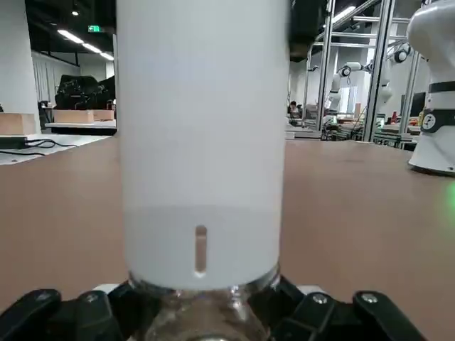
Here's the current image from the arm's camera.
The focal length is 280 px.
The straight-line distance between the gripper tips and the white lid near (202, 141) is 0.09 meters.
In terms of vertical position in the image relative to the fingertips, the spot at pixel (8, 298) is further down.
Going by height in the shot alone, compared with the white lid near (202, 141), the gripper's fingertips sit lower.
